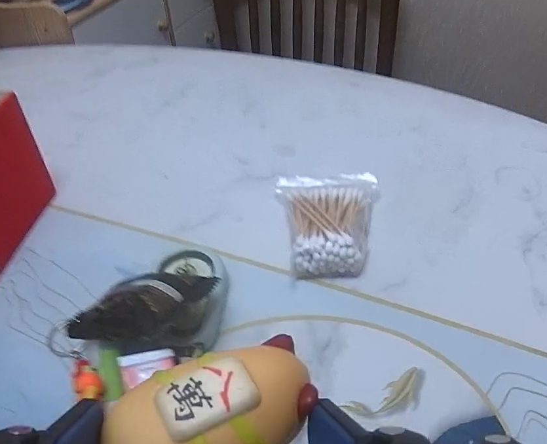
- more distant: the spot at pixel (49, 107) or the spot at pixel (527, 228): the spot at pixel (49, 107)
- estimated depth of the spot at pixel (472, 414): 249 millimeters
- distance from camera to the spot at pixel (471, 38): 1044 millimeters
- the spot at pixel (457, 364) depth estimate: 273 millimeters
- the spot at pixel (335, 320) distance from viewpoint: 299 millimeters
- distance camera to the spot at pixel (82, 269): 338 millimeters
